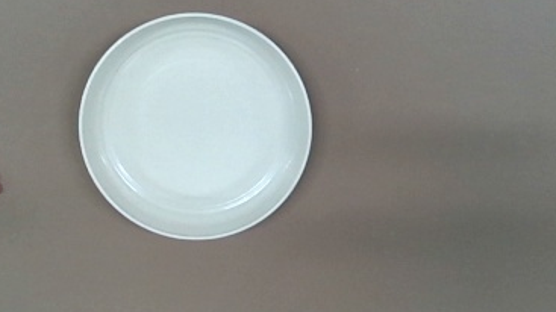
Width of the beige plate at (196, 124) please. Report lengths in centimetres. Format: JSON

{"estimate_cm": 20.0}

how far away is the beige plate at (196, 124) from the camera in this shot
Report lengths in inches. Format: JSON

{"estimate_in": 20.4}

